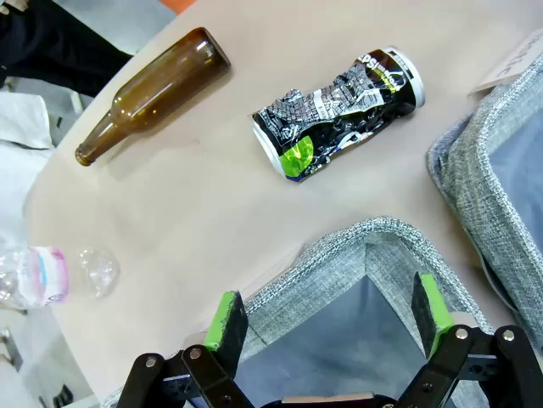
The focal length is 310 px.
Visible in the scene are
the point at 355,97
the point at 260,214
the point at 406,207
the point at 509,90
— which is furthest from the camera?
the point at 260,214

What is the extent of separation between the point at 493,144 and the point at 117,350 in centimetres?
41.8

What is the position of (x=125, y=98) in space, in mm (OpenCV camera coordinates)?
(-138, -105, 257)

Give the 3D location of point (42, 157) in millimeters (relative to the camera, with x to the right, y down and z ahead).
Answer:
(-374, -83, 401)

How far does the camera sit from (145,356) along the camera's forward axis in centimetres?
9.2

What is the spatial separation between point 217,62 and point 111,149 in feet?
0.551

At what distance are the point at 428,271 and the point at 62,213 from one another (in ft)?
1.346

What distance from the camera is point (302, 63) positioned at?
265 mm

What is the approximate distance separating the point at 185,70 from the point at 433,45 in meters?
0.229

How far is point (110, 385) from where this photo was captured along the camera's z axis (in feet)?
0.971

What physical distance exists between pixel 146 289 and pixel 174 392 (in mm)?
220

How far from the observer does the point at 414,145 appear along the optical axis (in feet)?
0.752

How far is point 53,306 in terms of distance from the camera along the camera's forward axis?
336mm

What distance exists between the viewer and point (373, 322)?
215 millimetres

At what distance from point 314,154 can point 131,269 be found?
218 mm

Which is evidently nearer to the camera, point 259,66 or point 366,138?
point 366,138

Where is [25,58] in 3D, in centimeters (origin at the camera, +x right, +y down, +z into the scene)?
(-74.5, -45.6, 63.3)

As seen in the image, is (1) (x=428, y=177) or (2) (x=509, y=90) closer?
(2) (x=509, y=90)

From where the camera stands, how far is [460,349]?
0.248 feet

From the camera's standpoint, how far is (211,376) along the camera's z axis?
8.1cm

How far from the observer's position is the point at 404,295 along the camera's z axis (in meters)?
0.206

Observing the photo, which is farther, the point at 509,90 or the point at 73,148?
the point at 73,148

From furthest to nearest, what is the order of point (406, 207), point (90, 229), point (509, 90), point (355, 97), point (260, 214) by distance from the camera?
1. point (90, 229)
2. point (260, 214)
3. point (406, 207)
4. point (355, 97)
5. point (509, 90)
